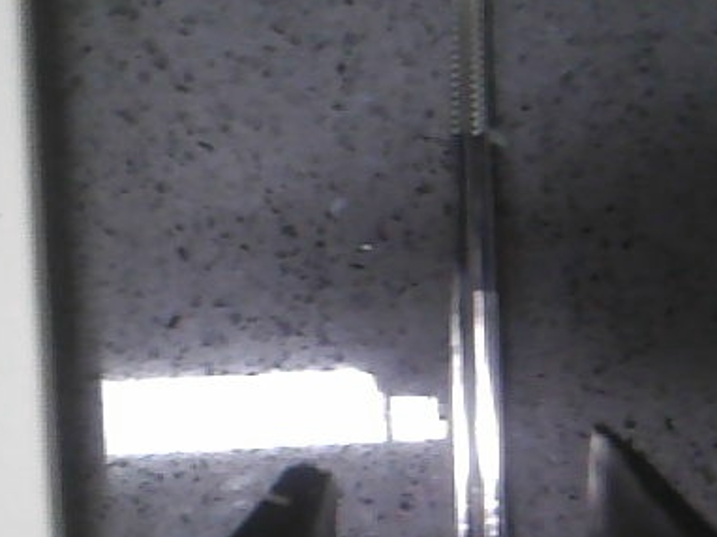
Relative to the camera, the point at column 167, row 301 sits at a depth of 21.8cm.
The depth of the point at column 472, row 425 is 21.1cm.
Measured from the camera, the point at column 166, row 427 is 22.1cm away.
From the viewpoint of this photo, the point at column 571, row 194 is 20.4cm away.
In this image, the depth of the point at column 541, row 376 is roughly 20.9cm.
The camera is separated from the point at column 545, row 346 by 20.8cm.
